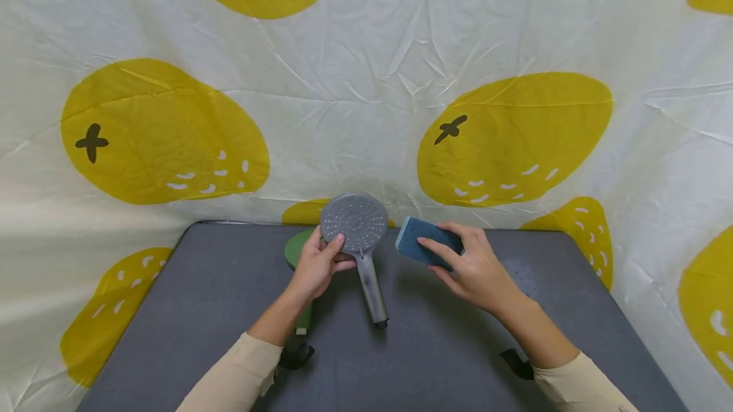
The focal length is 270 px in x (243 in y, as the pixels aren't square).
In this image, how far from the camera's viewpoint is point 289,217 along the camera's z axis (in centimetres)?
70.4

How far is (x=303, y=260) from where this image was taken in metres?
0.422

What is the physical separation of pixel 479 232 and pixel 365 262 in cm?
19.0

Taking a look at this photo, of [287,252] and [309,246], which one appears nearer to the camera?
[309,246]

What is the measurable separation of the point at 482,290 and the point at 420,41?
14.70 inches

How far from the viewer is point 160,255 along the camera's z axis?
2.025ft

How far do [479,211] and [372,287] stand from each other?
34.9cm

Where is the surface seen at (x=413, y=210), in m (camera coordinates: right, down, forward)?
(0.123, 0.013, 0.619)

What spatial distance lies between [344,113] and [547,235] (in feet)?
2.157

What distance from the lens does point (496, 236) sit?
2.365ft

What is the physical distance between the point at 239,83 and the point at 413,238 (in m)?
0.383

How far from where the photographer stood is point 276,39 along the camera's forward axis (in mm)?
353

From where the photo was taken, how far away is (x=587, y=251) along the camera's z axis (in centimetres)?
64.0

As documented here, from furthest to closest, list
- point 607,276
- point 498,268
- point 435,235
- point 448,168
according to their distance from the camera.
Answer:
point 607,276 > point 448,168 > point 435,235 > point 498,268

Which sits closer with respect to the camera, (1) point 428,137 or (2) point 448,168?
(1) point 428,137

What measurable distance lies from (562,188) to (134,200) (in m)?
0.876

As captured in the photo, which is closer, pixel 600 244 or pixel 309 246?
pixel 309 246

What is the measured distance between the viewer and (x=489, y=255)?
0.384 m

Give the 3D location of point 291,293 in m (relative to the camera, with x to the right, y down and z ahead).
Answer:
(-0.102, 0.144, 0.395)

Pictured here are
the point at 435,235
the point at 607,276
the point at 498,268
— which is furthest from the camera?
the point at 607,276

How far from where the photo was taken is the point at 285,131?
0.472 meters

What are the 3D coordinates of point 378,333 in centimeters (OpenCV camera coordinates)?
(3.4, 27.6, 52.0)

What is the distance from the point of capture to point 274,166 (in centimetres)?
54.9
